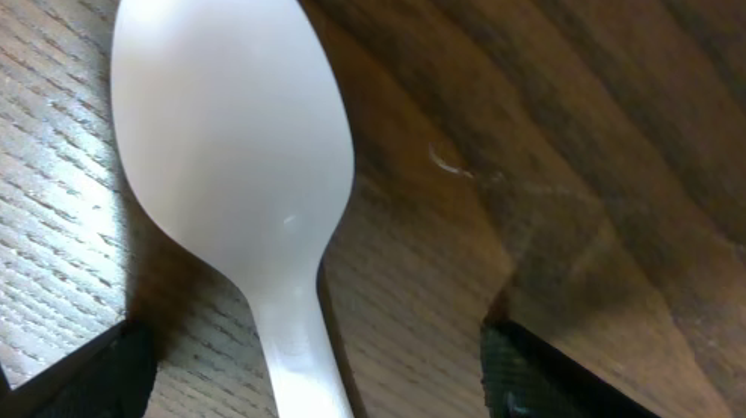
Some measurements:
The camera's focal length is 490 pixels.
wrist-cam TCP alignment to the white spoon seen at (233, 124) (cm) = left: 1, up: 5
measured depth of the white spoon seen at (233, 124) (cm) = 8
